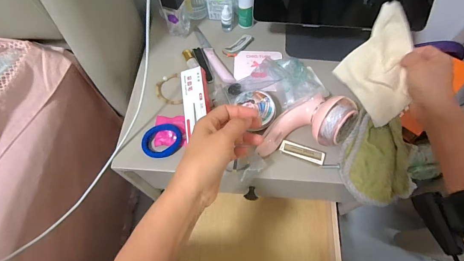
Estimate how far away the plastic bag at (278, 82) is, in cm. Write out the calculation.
Endpoints: (243, 94), (313, 71)
True size ~ 12.4 cm
Size in the image = sqrt((313 - 243)**2 + (94 - 71)**2) = 74 px
Focal length ~ 270 px
Distance from the camera = focal length * true size / size in the image = 270 * 12.4 / 74 = 45.2 cm
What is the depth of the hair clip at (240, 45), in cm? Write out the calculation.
Endpoints: (225, 55), (252, 36)
True size ~ 6.2 cm
Size in the image = sqrt((252 - 225)**2 + (55 - 36)**2) = 33 px
Distance from the camera = focal length * true size / size in the image = 270 * 6.2 / 33 = 50.7 cm
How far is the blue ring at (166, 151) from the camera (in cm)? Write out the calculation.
Endpoints: (141, 141), (183, 141)
True size ~ 6.6 cm
Size in the image = 183 - 141 = 42 px
Distance from the camera = focal length * true size / size in the image = 270 * 6.6 / 42 = 42.4 cm
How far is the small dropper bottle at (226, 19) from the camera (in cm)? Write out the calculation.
Endpoints: (227, 4), (227, 31)
True size ~ 5.3 cm
Size in the image = 31 - 4 = 27 px
Distance from the camera = focal length * true size / size in the image = 270 * 5.3 / 27 = 53.0 cm
